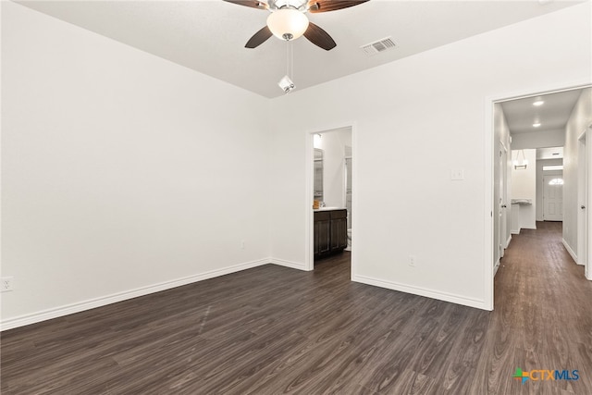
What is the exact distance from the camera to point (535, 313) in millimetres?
2730

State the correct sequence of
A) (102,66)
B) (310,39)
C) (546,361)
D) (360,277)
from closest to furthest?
(546,361), (310,39), (102,66), (360,277)

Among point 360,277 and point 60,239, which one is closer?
point 60,239

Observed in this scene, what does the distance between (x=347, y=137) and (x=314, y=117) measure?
293 cm

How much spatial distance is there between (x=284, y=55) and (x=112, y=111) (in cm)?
200

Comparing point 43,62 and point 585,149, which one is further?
point 585,149

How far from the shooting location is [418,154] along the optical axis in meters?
3.31

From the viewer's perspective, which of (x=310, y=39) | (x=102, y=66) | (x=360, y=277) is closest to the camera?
(x=310, y=39)

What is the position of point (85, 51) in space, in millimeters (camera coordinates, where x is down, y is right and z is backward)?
(-1464, -2108, -2844)

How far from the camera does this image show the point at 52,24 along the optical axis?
8.69 ft

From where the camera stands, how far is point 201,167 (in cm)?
390

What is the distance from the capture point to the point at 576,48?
8.09ft

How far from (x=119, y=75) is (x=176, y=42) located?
0.71 meters

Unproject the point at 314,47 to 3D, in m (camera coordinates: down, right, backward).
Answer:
(-1.65, 0.21, -3.13)

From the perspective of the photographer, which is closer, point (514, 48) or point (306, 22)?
point (306, 22)

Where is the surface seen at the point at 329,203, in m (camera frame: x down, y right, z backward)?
(0.15, 0.79, -6.60)

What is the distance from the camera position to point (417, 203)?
3.31 metres

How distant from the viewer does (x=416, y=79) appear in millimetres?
3311

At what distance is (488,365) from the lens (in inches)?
74.8

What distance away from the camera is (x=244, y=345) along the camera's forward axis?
2.19 meters

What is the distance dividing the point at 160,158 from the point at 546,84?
4061 millimetres

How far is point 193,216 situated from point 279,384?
2586 millimetres

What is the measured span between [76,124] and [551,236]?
10378mm
